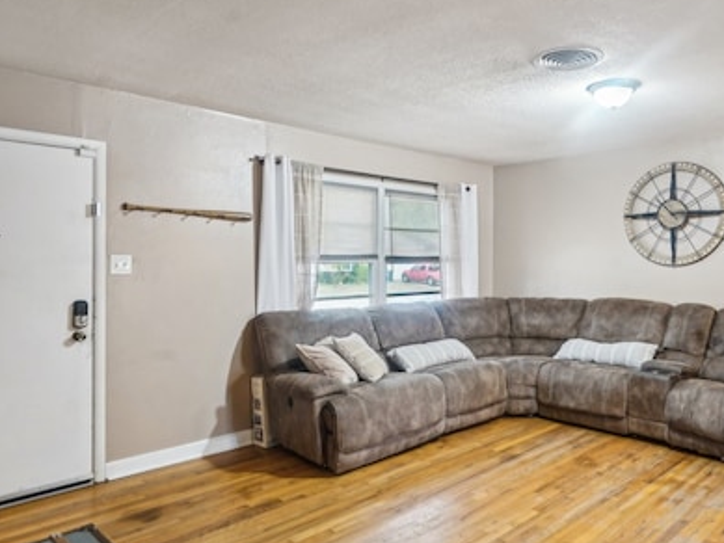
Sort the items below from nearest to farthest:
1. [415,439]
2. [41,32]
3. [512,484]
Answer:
[41,32], [512,484], [415,439]

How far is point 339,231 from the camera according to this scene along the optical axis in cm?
482

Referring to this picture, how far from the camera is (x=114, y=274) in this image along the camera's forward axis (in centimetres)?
367

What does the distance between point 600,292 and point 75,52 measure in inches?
175

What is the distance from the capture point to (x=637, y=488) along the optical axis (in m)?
3.09

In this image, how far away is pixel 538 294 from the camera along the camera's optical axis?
5636 mm

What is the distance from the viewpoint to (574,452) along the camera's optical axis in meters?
3.71

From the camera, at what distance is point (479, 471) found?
11.3 feet

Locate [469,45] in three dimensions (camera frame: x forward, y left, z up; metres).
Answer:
(2.58, -0.52, 1.08)

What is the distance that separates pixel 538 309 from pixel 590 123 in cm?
199

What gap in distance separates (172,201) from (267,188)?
67cm

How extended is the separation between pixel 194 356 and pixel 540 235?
349cm

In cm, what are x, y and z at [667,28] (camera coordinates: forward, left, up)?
(223, -133, 106)

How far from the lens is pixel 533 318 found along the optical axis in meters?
5.28

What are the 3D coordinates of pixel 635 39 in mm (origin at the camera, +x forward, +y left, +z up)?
(2369, -1253, 1061)

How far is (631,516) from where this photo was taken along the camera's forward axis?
109 inches

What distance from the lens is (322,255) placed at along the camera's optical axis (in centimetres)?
472

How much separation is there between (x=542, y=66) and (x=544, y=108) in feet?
2.89

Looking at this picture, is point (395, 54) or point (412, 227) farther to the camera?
point (412, 227)

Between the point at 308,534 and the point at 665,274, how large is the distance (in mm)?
3615

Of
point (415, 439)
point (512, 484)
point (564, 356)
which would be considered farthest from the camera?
point (564, 356)

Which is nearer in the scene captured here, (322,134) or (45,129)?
(45,129)
